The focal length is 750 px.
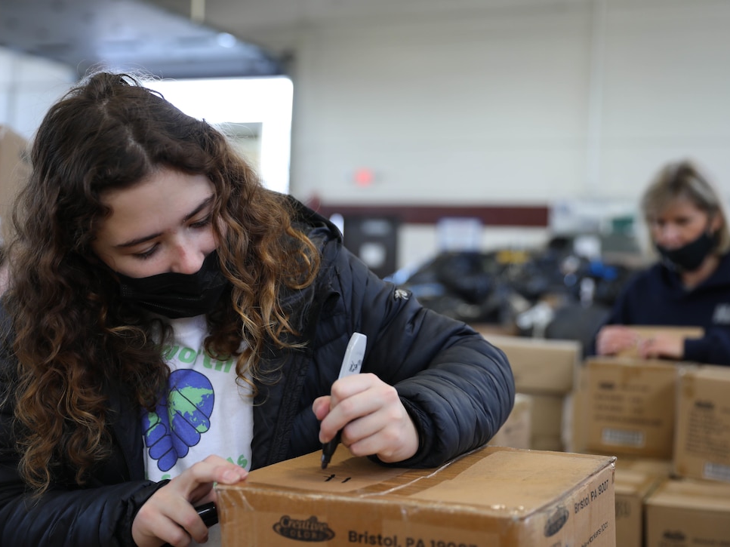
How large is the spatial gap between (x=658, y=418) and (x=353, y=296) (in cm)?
132

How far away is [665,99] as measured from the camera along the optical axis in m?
6.19

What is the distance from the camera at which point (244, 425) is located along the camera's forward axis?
1.10 metres

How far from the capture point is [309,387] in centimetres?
112

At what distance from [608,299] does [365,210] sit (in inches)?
123

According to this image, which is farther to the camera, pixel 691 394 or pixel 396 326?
pixel 691 394

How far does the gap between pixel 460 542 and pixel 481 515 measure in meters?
0.03

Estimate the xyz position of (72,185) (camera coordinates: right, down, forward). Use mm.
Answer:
(-402, -121, 1034)

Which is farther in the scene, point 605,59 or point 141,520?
point 605,59

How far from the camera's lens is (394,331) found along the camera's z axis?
3.78 ft

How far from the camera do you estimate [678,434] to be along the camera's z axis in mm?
1990

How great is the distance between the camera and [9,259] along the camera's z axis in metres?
1.20

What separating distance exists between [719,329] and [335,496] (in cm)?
211

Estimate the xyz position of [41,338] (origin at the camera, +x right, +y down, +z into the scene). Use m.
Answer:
(-0.47, 0.10, 1.10)

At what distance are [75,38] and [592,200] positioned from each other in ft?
16.3

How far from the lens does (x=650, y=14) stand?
6219mm

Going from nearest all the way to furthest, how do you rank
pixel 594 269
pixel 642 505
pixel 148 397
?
1. pixel 148 397
2. pixel 642 505
3. pixel 594 269

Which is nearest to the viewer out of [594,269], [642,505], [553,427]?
[642,505]

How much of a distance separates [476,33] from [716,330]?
508cm

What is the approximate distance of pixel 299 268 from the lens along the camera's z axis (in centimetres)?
115

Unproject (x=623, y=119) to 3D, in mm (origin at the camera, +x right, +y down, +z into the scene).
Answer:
(2189, -1302, 6285)

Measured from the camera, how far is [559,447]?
2516 mm
